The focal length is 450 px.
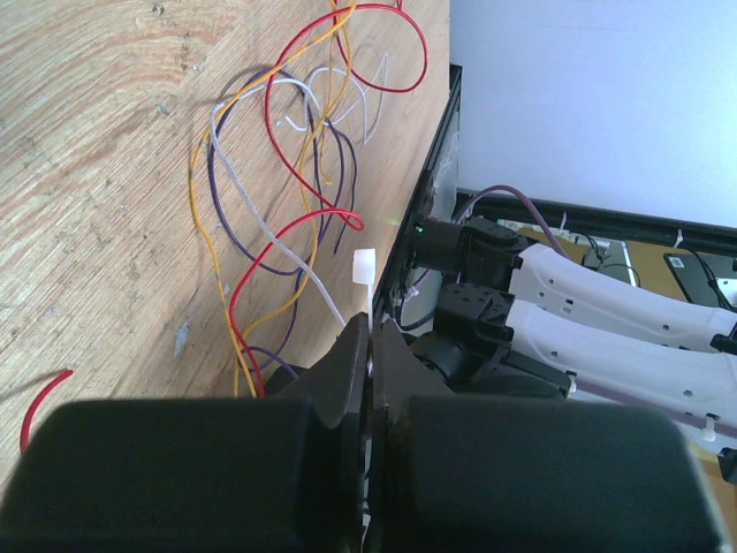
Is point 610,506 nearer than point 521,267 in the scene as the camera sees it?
Yes

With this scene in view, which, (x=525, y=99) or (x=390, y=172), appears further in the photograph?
(x=525, y=99)

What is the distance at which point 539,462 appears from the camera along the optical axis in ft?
0.10

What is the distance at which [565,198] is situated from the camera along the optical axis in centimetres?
81.8

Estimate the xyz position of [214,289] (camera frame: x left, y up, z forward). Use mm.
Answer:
(74, -6, 216)

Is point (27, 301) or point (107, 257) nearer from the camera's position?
point (27, 301)

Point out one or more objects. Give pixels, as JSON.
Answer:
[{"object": "white zip tie", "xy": [364, 269]}]

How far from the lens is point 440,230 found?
1.812 feet

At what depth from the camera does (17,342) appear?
13.1cm

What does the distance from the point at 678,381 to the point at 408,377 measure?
327 mm

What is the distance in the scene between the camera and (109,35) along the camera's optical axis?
0.457ft

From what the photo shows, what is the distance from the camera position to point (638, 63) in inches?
24.14

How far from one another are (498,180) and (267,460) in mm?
869

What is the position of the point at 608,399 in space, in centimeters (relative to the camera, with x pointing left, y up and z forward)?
(-18.6, -9.4, 34.7)

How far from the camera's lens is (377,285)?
0.50 meters

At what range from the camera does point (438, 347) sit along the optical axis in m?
0.36

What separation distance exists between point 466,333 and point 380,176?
0.552 feet

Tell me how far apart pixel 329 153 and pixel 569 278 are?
272mm
